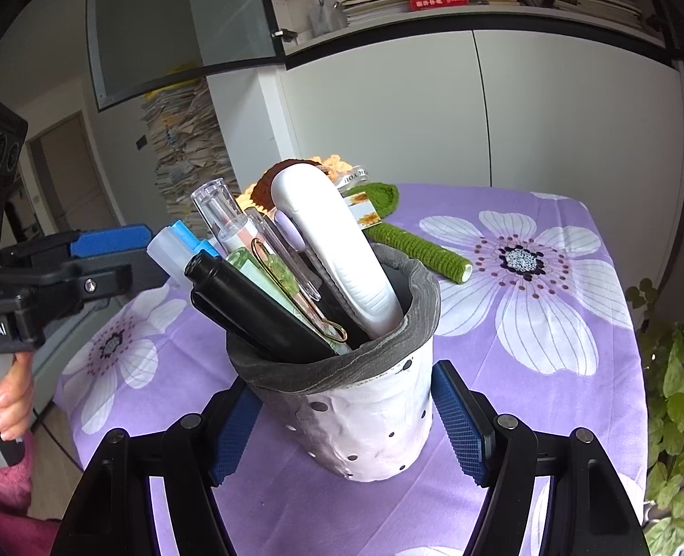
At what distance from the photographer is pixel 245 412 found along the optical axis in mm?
90

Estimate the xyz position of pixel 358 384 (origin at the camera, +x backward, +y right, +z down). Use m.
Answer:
(-0.069, 0.004, 0.027)

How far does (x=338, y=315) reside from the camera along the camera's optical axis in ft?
0.321

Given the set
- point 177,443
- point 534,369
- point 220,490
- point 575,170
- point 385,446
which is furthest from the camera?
point 575,170

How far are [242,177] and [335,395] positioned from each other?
936 mm

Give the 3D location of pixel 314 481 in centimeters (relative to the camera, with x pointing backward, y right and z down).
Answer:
(-12.4, -1.6, 10.8)

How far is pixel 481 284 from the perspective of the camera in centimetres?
22.6

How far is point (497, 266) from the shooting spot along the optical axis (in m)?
0.240

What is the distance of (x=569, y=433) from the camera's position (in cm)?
10.3

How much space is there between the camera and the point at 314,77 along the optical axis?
0.615m

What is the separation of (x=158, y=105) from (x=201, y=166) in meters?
0.456

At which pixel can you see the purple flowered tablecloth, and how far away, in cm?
(538, 366), 14.7 cm

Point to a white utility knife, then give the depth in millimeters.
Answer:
[338, 254], 85 millimeters

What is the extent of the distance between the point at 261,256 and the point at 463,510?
0.140 meters

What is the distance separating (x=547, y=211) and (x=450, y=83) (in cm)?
37.5

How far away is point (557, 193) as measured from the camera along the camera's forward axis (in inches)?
19.33

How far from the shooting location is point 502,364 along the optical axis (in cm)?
15.8

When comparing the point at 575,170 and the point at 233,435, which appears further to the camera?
the point at 575,170

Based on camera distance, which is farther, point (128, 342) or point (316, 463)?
point (128, 342)

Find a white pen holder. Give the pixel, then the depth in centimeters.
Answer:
(376,417), 8.1 centimeters

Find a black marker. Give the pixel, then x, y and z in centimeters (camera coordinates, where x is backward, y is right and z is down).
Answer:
(255, 309), at (-6.7, -2.1, 0.8)
